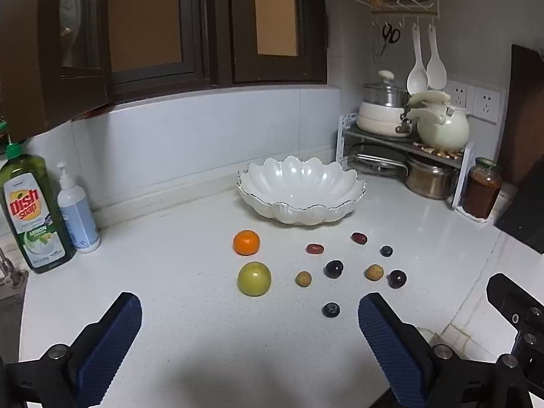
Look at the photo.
Would light from a torch held at the yellow-green fruit located at (253, 277) have to travel left or right across the picture to reach the jar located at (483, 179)? right
Taking error as where the robot ended minus where it should be, in image x increasing rightward: if it should be at the jar but ended at the yellow-green fruit located at (253, 277), is the error negative or positive? negative
